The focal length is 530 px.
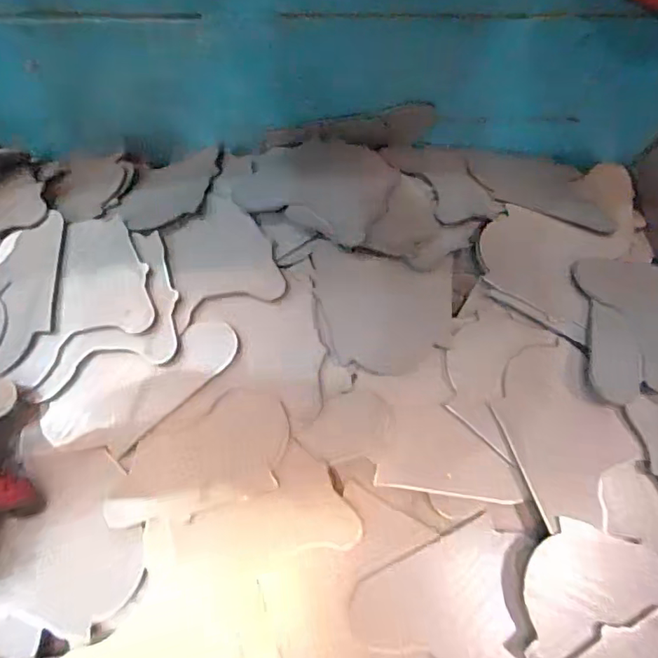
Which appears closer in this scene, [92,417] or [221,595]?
[221,595]

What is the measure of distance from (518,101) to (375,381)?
12.64 inches

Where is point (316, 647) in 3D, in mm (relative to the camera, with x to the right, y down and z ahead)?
(-8, 211, 373)

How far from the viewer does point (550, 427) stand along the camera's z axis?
1.341 feet

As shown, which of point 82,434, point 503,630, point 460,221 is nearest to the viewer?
point 503,630

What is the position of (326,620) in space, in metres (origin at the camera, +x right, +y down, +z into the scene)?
(-0.001, 0.196, 0.377)

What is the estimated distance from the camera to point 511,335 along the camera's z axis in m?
0.441

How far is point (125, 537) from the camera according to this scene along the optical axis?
1.284 ft

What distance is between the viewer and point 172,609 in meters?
0.375

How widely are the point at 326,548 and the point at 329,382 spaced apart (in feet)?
0.386

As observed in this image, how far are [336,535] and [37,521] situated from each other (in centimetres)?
21.6

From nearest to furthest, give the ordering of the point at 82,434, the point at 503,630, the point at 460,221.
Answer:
the point at 503,630 < the point at 82,434 < the point at 460,221

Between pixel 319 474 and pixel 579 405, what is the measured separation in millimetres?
208

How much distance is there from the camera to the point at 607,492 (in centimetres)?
39.3

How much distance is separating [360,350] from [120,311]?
7.75 inches

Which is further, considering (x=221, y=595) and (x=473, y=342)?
(x=473, y=342)

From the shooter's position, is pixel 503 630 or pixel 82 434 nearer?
pixel 503 630

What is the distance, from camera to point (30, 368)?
0.428 meters

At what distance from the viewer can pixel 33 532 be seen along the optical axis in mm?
400

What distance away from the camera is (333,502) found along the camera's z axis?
0.396 metres

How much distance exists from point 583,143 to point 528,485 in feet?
1.214

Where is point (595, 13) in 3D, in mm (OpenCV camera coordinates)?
(192, -227, 352)

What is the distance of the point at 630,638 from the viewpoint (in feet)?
1.185
